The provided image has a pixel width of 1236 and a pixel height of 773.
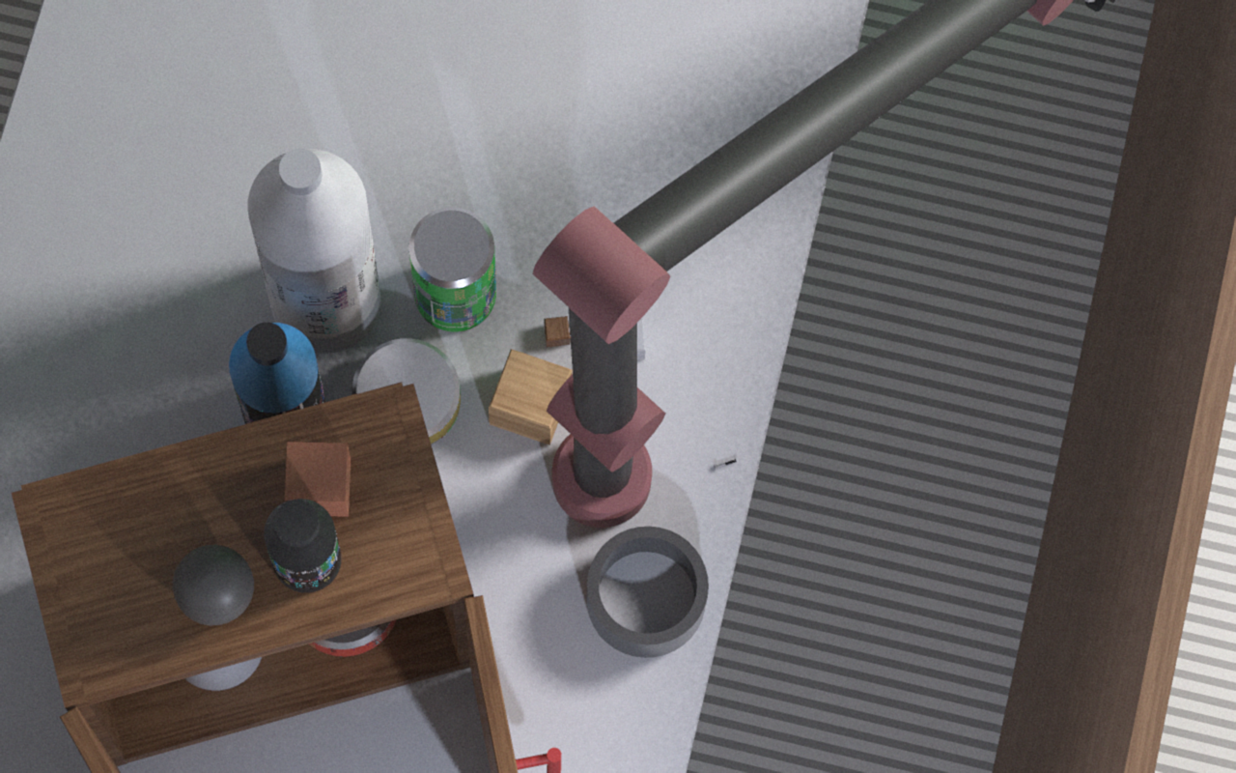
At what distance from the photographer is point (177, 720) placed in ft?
8.690

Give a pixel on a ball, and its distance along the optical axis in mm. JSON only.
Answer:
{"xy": [212, 585], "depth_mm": 2384}

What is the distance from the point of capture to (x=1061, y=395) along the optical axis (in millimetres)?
3456

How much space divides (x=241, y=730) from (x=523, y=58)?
0.599 metres

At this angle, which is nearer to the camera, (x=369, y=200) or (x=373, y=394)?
(x=373, y=394)

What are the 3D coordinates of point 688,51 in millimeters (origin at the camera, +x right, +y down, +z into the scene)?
(58, -275, 2830)

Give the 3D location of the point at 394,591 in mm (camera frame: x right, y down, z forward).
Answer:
(-159, 146, 2443)

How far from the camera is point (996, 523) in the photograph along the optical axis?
3417 millimetres

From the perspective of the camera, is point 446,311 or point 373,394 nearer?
point 373,394

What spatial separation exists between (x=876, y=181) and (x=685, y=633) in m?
0.980

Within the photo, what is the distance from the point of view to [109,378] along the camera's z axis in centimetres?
274.1

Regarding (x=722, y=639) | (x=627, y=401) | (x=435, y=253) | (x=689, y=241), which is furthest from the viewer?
(x=722, y=639)

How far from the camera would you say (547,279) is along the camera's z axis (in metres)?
2.184

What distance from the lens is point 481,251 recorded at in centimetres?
264.9

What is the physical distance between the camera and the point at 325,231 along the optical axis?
2.511 meters

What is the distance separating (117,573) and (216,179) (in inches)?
18.14

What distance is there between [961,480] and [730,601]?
263 mm

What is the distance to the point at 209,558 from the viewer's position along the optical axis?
2391 mm
